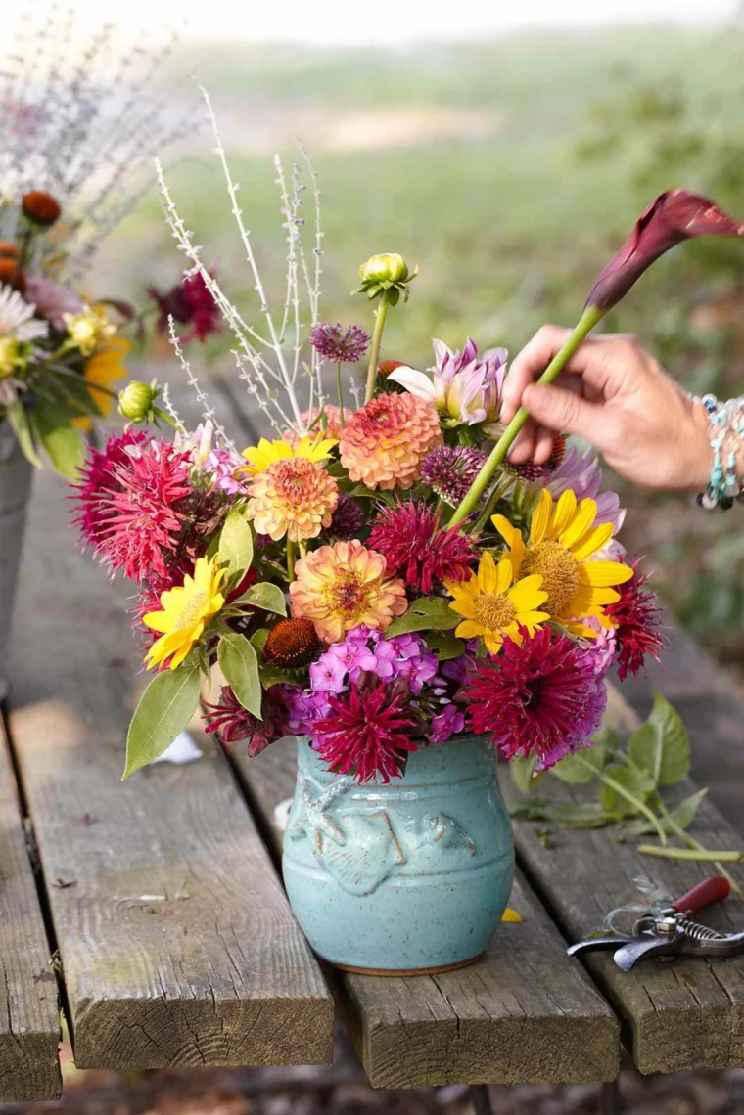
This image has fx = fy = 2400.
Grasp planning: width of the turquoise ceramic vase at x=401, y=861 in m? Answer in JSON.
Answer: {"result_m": 0.16}
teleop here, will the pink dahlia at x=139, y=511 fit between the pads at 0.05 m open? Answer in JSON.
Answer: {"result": false}
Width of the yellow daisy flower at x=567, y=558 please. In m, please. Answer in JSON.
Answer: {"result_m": 0.10}
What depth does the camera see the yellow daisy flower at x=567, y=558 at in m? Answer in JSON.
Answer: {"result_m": 1.60}
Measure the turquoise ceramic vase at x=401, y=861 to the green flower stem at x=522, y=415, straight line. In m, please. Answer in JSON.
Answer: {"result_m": 0.31}
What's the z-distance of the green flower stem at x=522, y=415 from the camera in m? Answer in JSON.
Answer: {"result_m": 1.57}
